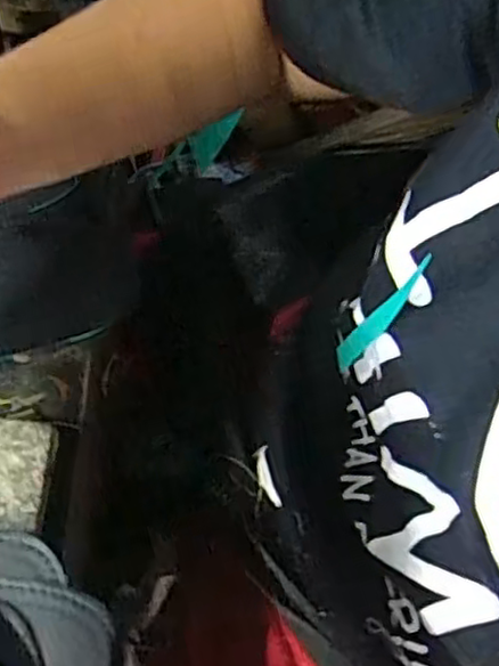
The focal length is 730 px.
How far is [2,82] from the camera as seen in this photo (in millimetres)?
275

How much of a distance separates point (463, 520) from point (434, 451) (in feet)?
0.086

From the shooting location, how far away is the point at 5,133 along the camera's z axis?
10.93 inches

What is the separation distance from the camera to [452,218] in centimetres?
27.2

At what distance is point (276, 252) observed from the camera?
1.646ft

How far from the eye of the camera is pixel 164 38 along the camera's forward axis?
1.050 feet

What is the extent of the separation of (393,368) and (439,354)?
1.12 inches

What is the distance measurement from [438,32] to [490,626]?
0.725 ft

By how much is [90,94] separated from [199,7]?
0.072 metres

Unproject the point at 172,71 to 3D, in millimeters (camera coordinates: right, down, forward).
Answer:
(-36, -123, 328)

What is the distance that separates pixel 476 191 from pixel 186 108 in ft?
0.500

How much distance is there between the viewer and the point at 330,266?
0.484m

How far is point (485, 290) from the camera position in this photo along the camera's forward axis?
0.261 m

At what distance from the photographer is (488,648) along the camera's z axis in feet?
0.925

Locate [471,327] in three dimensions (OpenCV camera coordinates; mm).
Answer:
(78, -3, 270)

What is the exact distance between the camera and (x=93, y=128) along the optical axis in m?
0.317

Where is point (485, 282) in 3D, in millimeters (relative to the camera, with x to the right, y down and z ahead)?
(81, -19, 261)

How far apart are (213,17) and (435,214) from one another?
0.475 ft
